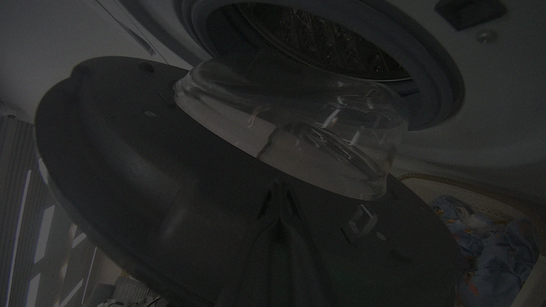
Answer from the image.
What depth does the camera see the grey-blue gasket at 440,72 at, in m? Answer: 0.140
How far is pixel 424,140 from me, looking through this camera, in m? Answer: 0.315
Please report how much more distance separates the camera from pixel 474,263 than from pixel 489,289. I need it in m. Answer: 0.059
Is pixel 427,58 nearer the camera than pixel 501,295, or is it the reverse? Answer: pixel 427,58
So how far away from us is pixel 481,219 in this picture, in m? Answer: 0.365
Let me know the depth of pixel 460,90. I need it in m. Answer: 0.149
